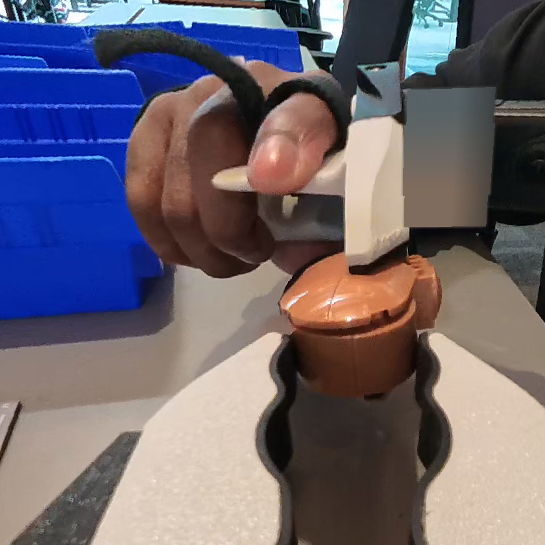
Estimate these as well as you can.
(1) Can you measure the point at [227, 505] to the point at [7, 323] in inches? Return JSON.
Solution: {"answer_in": 12.8}
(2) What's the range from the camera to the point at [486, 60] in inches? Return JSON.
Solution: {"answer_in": 15.2}
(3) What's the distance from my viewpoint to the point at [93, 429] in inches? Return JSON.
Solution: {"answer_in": 10.7}
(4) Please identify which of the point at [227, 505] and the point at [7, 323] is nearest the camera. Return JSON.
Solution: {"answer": "point at [227, 505]"}
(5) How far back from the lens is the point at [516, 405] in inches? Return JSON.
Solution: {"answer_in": 3.6}
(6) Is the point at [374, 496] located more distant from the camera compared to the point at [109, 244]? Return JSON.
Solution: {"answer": false}
